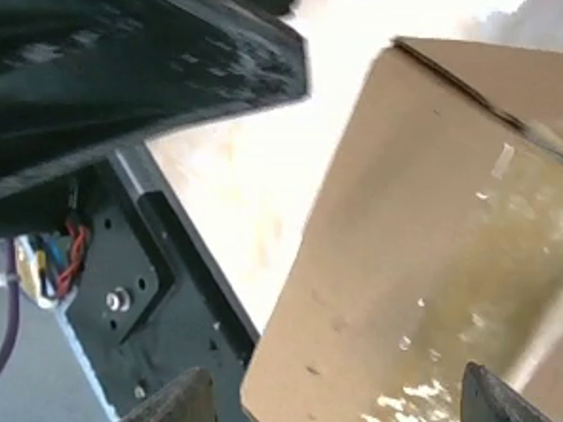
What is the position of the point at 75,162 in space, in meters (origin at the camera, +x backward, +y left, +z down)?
(-0.156, 0.041, -0.009)

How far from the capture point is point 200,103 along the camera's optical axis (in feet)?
0.513

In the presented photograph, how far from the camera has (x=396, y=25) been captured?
280 mm

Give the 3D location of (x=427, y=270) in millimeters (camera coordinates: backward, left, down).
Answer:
(-158, -31, 13)

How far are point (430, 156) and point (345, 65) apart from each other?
0.500 feet

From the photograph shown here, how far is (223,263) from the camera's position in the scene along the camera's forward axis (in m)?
0.367

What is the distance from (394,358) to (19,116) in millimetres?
93

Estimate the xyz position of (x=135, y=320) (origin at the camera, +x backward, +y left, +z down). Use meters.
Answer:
(-0.410, 0.078, 0.060)

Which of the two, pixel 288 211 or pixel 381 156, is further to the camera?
pixel 288 211

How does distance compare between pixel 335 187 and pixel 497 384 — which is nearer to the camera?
pixel 497 384

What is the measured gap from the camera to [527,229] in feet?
0.460

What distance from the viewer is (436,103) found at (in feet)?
0.500

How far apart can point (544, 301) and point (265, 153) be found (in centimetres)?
21.1

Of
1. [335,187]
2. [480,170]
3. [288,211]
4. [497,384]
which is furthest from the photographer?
[288,211]

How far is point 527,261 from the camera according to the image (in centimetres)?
14.1

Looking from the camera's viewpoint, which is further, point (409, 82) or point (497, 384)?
point (409, 82)

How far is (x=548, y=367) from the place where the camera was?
160 millimetres

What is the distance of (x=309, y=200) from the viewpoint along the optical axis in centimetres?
32.2

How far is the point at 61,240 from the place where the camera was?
1.490ft

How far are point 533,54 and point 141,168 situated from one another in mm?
257

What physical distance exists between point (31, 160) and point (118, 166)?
0.882 ft

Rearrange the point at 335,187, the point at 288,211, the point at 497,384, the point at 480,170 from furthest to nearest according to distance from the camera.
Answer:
the point at 288,211 → the point at 335,187 → the point at 480,170 → the point at 497,384

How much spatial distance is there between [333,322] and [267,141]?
0.549 feet
